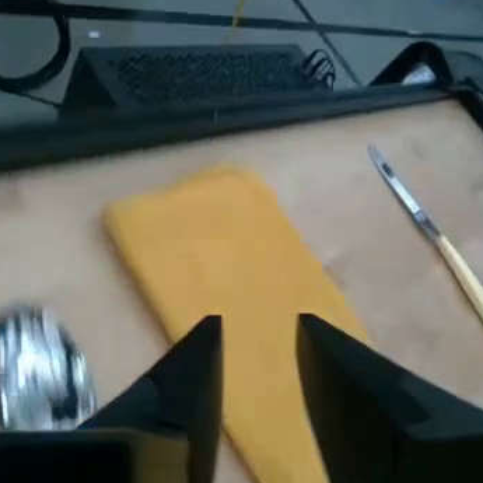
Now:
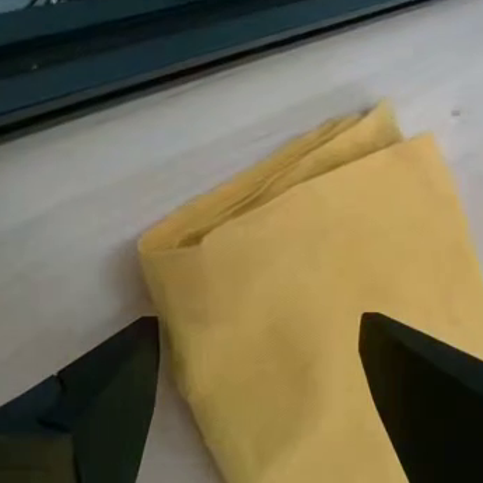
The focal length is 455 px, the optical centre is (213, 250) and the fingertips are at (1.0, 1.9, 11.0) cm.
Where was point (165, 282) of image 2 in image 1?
[125, 222]
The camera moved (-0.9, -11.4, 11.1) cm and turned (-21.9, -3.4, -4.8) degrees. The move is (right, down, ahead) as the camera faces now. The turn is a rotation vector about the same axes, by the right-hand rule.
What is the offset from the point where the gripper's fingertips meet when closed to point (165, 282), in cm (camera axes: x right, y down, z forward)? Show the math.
In image 1: (125, 222)
Lens distortion: small
Corrected for the turn = (125, 222) rotated by (21.9, 3.4, 4.8) degrees = (156, 28)
Disparity in y = 28 - 282 = -254 px
Pixels from centre = 28 - 250 = -222 px
Depth = (focal length * move down - pixels from centre * move ahead) / disparity = (455 * (-11.4) - (-222) * 11.1) / (-254) = (-5187 - (-2464.2)) / (-254) = -2722.8 / (-254) = 10.7 cm
Right of the camera = (x - centre x) * depth / focal length = (165 - 213) * 10.7 / 455 = -1.1 cm
Down from the camera = (y - centre y) * depth / focal length = (282 - 250) * 10.7 / 455 = 0.8 cm
From the fingertips = (right, down, depth) - fingertips = (-1.1, 0.8, 10.7) - (1.0, 1.9, 11.0) = (-2.1, -1.1, -0.3) cm
Between the fingers? maybe
